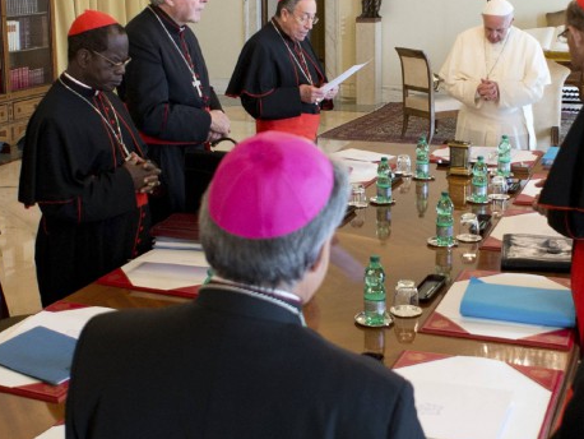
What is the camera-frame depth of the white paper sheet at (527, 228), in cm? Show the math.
Edge pixels: (489, 237), (559, 233)
True size parallel to the image plane: about 25.6 cm
Size in the image = sqrt((559 - 489)^2 + (237 - 233)^2) = 70 px
Focal length: about 1000 px
Depth = focal length * true size / size in the image = 1000 * 25.6 / 70 = 365.7 cm
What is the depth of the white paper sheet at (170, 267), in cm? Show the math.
Edge pixels: (122, 268), (207, 270)
True size parallel to the image plane: about 26.6 cm
Size in the image = sqrt((207 - 122)^2 + (270 - 268)^2) = 85 px
Depth = focal length * true size / size in the image = 1000 * 26.6 / 85 = 312.9 cm
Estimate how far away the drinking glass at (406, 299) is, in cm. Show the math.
Edge pixels: (406, 279), (406, 318)
True size parallel to the image plane: about 11.0 cm
Size in the image = 318 - 279 = 39 px
Depth = focal length * true size / size in the image = 1000 * 11.0 / 39 = 282.1 cm
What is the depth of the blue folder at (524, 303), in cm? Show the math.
Edge pixels: (461, 298), (575, 311)
True size parallel to the image plane: about 30.6 cm
Size in the image = sqrt((575 - 461)^2 + (311 - 298)^2) = 115 px
Depth = focal length * true size / size in the image = 1000 * 30.6 / 115 = 266.1 cm
